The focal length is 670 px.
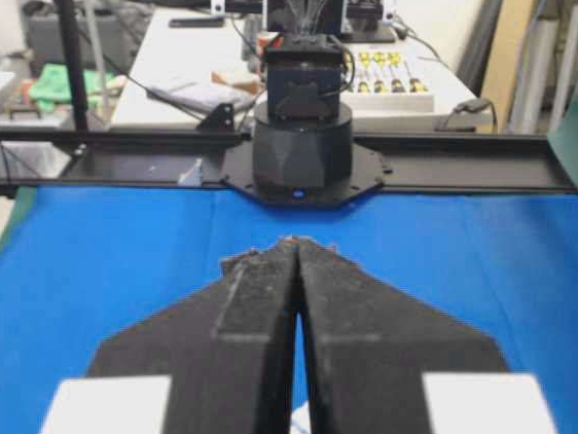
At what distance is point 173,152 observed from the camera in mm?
883

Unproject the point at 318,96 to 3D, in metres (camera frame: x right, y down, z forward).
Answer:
(0.032, -0.132, 0.735)

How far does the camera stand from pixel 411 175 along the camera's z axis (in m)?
0.85

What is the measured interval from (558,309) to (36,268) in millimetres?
492

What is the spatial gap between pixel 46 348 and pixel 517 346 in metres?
0.39

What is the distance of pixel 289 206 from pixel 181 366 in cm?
66.6

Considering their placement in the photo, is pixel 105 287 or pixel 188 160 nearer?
pixel 105 287

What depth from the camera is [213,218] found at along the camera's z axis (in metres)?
0.73

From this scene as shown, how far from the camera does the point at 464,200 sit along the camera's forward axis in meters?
0.80

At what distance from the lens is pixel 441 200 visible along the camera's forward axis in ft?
2.61

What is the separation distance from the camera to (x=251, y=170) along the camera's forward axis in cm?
81.2

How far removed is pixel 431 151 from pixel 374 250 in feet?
0.93

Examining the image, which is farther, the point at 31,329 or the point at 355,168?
the point at 355,168

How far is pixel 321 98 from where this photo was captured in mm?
738

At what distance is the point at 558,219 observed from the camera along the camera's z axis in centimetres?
76.3

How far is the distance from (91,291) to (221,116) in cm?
40.0

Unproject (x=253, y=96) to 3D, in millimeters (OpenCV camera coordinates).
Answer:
(-58, -198, 1099)

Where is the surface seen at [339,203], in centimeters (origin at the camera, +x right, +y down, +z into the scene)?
(5.7, -1.6, 75.0)

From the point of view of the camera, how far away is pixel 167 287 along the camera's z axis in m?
0.62

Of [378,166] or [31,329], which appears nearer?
[31,329]

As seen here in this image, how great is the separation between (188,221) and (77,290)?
15.6cm
